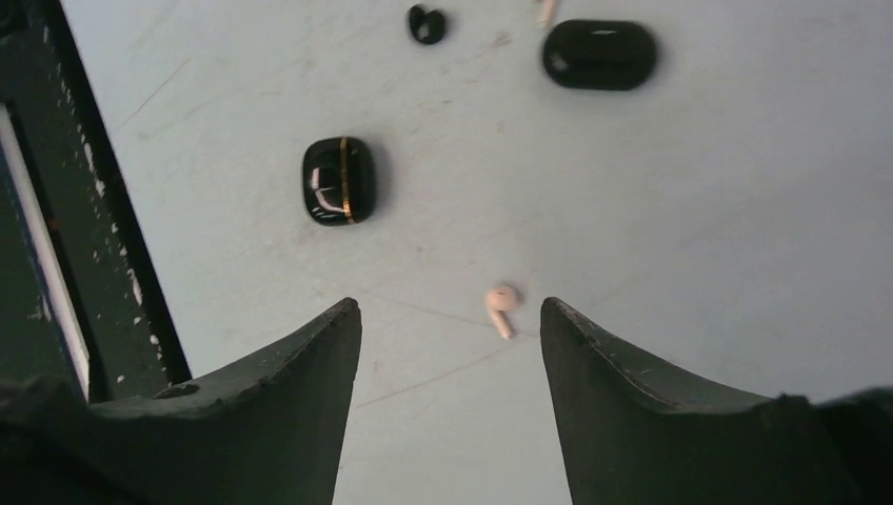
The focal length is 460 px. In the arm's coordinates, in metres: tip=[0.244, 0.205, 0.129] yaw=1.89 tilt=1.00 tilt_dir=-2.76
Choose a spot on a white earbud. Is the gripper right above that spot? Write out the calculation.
White earbud: pixel (500, 302)
Spot straight below the gripper: (473, 306)
Offset right in the picture ≈ 0.016 m
Offset up in the picture ≈ 0.002 m
Picture right, in the arm's axes = (cos(yaw), sin(yaw)) = (cos(1.89), sin(1.89)) = (-0.314, 0.949)
Picture up, in the arm's axes = (-sin(yaw), cos(yaw)) = (-0.949, -0.314)
Move = offset right × picture right + offset up × picture up = 0.016 × (-0.314, 0.949) + 0.002 × (-0.949, -0.314) = (-0.007, 0.015) m
Target = tip + move = (0.244, 0.205) + (-0.007, 0.015) = (0.237, 0.220) m
Length of the move = √((-0.007)² + 0.015²) = 0.017 m
Lined up (within 0.02 m)? 0.017 < 0.02, so yes
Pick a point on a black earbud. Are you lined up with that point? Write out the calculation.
Black earbud: pixel (425, 21)
Spot straight below the gripper: (473, 306)
Offset right in the picture ≈ -0.025 m
Offset up in the picture ≈ 0.178 m
Picture right, in the arm's axes = (cos(yaw), sin(yaw)) = (cos(1.89), sin(1.89)) = (-0.314, 0.949)
Picture up, in the arm's axes = (-sin(yaw), cos(yaw)) = (-0.949, -0.314)
Move = offset right × picture right + offset up × picture up = -0.025 × (-0.314, 0.949) + 0.178 × (-0.949, -0.314) = (-0.161, -0.080) m
Target = tip + move = (0.244, 0.205) + (-0.161, -0.080) = (0.083, 0.125) m
Length of the move = √((-0.161)² + (-0.080)²) = 0.180 m
Lined up (within 0.02 m)? 0.180 ≥ 0.02, so no
